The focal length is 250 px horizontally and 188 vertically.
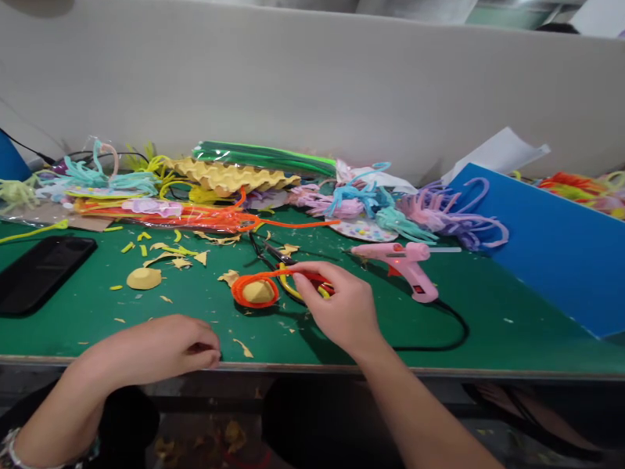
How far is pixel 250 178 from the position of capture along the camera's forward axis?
1.595ft

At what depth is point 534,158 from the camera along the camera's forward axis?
1.931ft

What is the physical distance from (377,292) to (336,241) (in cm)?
14.0

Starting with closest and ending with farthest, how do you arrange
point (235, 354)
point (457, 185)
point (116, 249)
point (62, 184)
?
1. point (235, 354)
2. point (116, 249)
3. point (62, 184)
4. point (457, 185)

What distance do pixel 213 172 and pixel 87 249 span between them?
11.65 inches

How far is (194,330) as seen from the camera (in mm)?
189

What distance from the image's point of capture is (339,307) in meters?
0.239

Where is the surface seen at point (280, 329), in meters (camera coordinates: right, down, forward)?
(-0.038, 0.147, 0.290)

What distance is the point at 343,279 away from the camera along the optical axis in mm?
248

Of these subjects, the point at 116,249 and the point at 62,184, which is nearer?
the point at 116,249

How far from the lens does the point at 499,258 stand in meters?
0.570

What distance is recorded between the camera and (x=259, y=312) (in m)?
0.301

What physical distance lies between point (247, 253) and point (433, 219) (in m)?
0.363

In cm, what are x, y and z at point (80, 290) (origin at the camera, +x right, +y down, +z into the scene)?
(-29.2, 9.5, 24.5)

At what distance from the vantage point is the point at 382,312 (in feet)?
1.215

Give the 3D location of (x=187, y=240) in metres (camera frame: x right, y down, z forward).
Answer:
(-0.208, 0.014, 0.380)

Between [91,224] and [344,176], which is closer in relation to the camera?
[91,224]

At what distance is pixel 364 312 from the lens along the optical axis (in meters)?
0.241

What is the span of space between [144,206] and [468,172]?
665 millimetres

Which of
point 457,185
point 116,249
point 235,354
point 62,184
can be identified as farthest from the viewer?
point 457,185

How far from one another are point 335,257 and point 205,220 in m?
0.238

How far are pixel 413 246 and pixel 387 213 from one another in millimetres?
185
